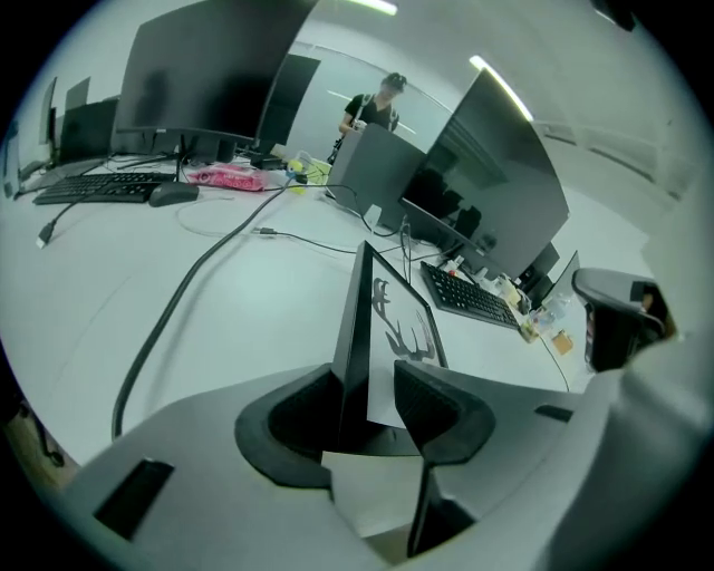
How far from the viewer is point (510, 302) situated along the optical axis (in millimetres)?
649

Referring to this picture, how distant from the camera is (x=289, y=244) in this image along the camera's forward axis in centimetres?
23.8

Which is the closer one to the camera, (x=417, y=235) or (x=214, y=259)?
(x=214, y=259)

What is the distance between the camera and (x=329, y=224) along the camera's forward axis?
35.4cm

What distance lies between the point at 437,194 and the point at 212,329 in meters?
0.429

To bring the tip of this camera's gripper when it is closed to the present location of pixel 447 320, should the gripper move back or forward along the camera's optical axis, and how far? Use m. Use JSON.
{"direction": "forward", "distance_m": 0.167}

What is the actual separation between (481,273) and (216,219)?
0.863 m

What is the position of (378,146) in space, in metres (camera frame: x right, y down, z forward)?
(0.046, -0.347, 0.356)

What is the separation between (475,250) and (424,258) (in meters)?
0.164

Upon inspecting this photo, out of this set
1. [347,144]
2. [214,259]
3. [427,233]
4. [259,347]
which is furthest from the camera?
[427,233]

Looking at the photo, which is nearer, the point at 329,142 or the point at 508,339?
the point at 508,339

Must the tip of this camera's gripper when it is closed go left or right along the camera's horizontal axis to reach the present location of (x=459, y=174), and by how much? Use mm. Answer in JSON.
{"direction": "right", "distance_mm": 202}

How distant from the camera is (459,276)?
1.576 ft

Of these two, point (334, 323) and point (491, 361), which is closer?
point (334, 323)

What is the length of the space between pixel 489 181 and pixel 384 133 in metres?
0.278

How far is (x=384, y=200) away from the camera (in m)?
0.453

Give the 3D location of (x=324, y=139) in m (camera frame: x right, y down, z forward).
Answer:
(-0.543, -2.133, 2.017)

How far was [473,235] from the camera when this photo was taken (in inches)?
15.74

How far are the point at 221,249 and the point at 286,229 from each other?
11.7 cm

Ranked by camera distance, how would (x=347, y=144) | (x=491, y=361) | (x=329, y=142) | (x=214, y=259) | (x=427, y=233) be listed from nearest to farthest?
(x=214, y=259), (x=491, y=361), (x=347, y=144), (x=427, y=233), (x=329, y=142)

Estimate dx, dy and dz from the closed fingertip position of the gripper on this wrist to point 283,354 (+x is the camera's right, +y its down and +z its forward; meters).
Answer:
(-0.072, 0.006, 0.017)

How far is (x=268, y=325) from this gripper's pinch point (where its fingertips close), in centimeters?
9.7

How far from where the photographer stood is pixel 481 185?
0.306m

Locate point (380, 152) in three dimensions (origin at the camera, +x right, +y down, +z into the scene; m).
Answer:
(0.052, -0.337, 0.365)

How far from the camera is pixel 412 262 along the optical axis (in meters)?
0.390

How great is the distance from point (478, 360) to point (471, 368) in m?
0.034

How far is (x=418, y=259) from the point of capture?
1.385 feet
